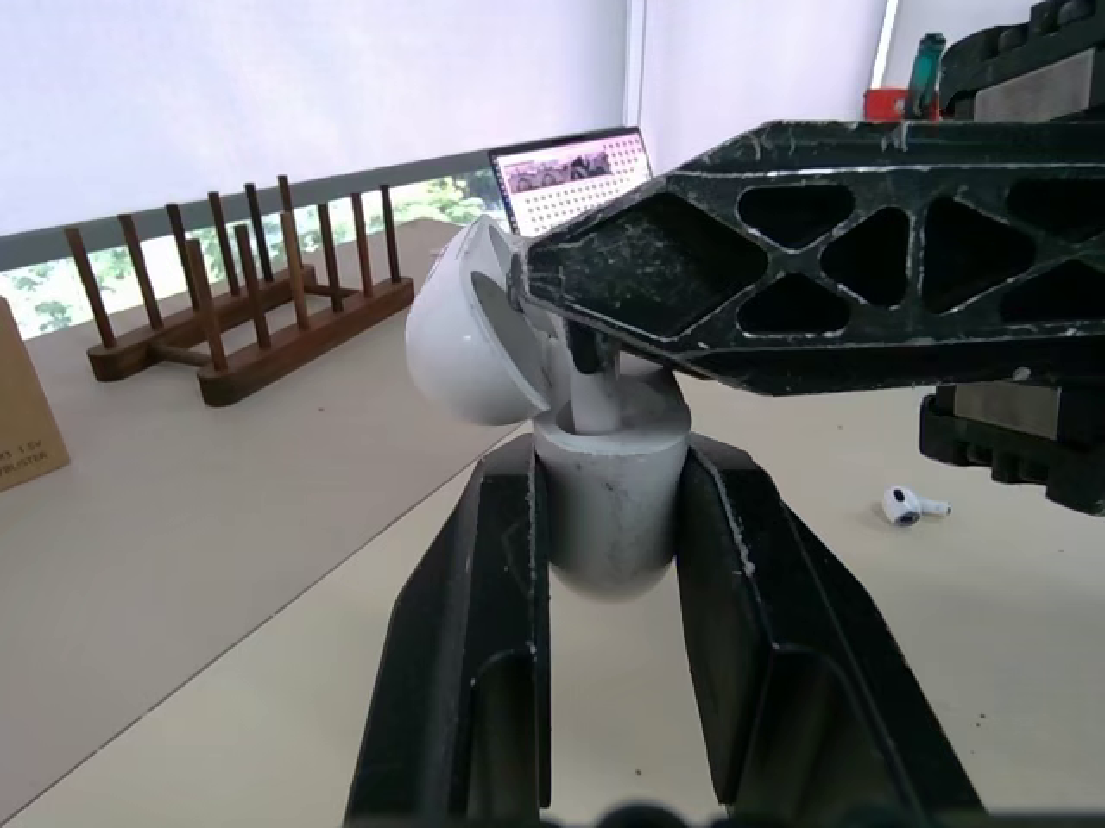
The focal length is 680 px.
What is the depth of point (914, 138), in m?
0.063
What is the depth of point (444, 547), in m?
0.074
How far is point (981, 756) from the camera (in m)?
0.192
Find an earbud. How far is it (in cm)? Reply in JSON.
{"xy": [903, 508], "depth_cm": 28.1}
